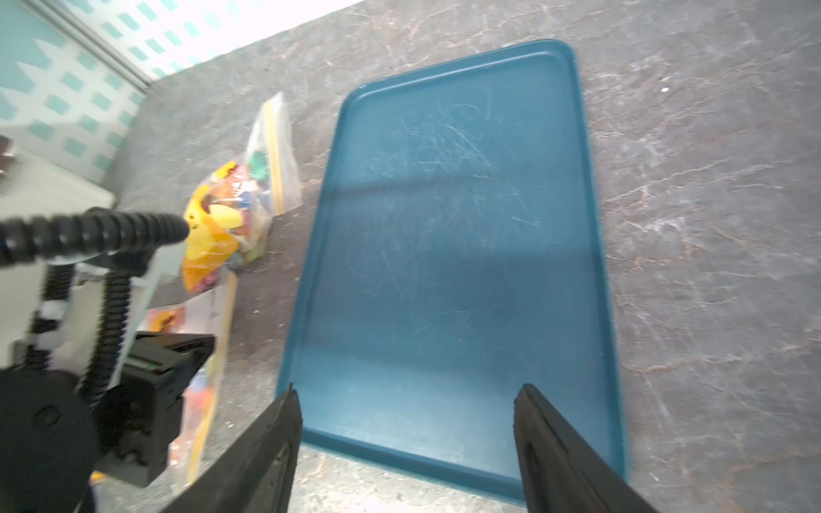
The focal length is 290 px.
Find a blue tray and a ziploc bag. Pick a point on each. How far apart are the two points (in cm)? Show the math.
Blue tray: at (454, 303), depth ≈ 24.8 cm
Ziploc bag: at (249, 193), depth ≈ 32.3 cm
Difference in the image plane ≈ 24.0 cm
Depth difference = 32.3 − 24.8 = 7.5 cm
Distance = √(difference in the image plane² + depth difference²) = √(24.0² + 7.5²) = 25.1 cm
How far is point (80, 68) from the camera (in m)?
0.627
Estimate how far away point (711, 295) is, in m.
0.194
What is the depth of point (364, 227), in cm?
30.9
